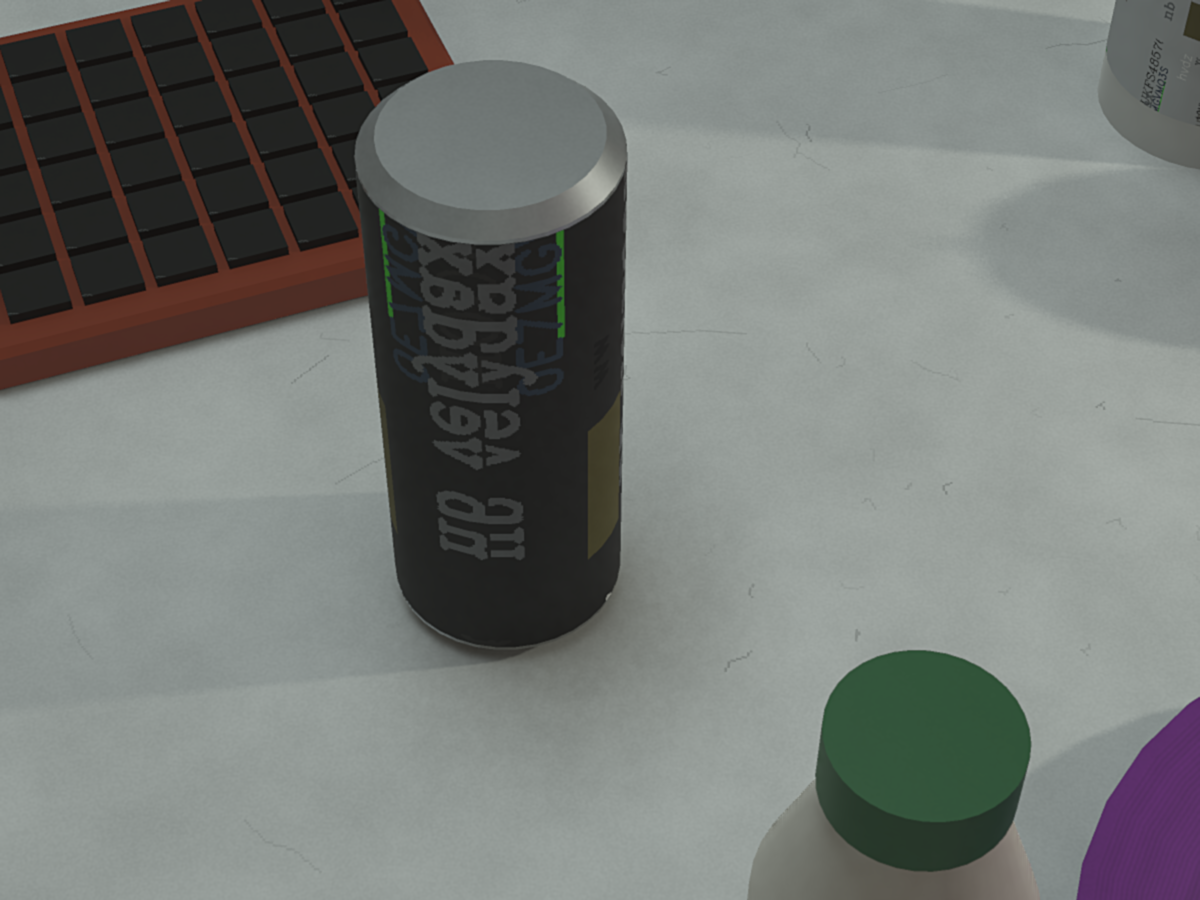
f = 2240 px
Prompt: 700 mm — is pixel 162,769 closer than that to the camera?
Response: Yep

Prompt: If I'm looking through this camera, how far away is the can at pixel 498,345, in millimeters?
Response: Approx. 439 mm

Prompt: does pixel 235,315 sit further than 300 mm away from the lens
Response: Yep

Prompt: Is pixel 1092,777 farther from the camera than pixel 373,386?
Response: Nope

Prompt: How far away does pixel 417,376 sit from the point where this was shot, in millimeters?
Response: Approx. 453 mm

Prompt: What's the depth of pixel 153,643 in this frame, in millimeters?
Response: Approx. 518 mm

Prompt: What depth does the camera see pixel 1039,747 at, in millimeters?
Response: Approx. 499 mm

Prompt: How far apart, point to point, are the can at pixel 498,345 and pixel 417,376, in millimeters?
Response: Approx. 22 mm

